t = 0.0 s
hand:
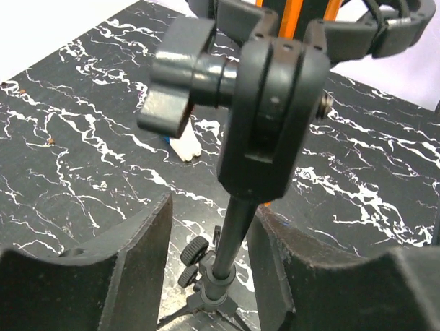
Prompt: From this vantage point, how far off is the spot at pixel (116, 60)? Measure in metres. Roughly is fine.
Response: 0.53

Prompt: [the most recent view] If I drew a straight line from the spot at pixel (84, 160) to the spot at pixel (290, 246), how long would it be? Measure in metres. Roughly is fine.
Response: 0.39

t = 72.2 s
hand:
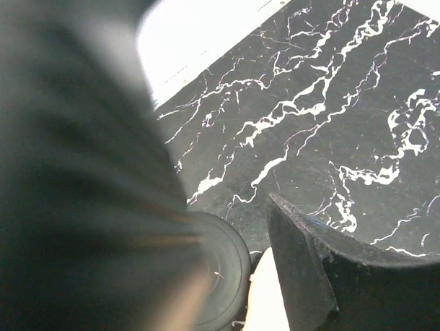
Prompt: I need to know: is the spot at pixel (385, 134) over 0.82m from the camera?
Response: No

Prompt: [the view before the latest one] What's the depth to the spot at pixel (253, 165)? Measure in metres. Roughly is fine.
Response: 0.07

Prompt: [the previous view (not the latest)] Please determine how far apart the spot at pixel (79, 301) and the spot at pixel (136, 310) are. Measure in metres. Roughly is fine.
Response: 0.03

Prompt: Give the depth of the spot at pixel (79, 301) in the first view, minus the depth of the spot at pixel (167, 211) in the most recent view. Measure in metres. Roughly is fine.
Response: -0.23

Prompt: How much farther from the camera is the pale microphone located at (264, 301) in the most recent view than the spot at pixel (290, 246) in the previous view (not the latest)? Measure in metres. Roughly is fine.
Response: 0.14

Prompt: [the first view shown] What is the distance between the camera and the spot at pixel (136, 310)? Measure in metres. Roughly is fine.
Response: 0.08

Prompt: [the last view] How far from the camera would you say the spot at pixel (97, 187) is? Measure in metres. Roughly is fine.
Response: 0.29

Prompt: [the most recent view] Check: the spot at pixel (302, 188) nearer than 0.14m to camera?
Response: No

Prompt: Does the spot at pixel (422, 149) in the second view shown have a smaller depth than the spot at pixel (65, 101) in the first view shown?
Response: Yes

